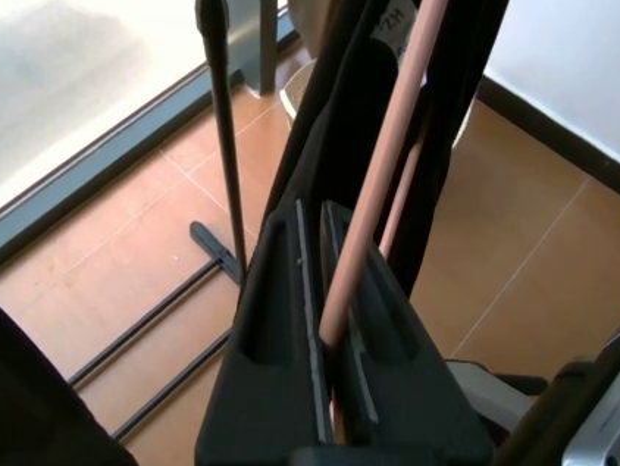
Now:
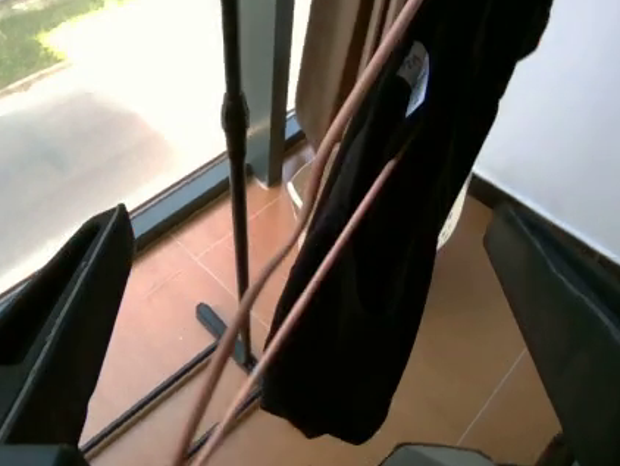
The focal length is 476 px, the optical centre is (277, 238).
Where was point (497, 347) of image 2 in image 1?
[498, 260]
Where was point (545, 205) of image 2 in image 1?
[558, 110]
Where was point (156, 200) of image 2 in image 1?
[141, 113]
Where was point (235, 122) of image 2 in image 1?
[213, 23]
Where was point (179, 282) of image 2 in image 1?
[171, 200]
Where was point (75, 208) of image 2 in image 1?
[55, 125]
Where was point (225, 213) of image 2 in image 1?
[214, 126]
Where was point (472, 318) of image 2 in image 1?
[474, 231]
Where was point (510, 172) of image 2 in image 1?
[523, 75]
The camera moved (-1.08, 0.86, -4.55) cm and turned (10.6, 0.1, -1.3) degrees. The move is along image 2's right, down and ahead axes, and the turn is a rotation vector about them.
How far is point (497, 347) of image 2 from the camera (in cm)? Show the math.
Match in image 1: (498, 260)
Lens distortion: small
Without the rotation = (498, 260) rotated by (-10.6, -0.1, 1.3) degrees = (501, 355)
Shift in y = 355 − 347 = 8 px, too small to triangulate
Estimated depth ≈ 125.6 cm
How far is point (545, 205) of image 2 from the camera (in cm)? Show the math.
Match in image 1: (558, 110)
Lens distortion: small
Without the rotation = (558, 110) rotated by (-10.6, -0.1, 1.3) degrees = (550, 207)
Shift in x = 550 − 545 = 5 px, too small to triangulate
Estimated depth ≈ 137.8 cm
